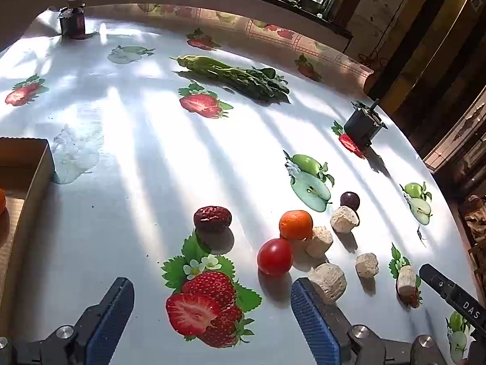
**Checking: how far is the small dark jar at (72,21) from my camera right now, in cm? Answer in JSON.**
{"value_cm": 34.4}

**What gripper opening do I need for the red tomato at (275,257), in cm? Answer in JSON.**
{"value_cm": 3.0}

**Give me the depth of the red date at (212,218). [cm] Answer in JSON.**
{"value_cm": 19.8}

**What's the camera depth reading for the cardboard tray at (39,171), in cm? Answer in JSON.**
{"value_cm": 16.3}

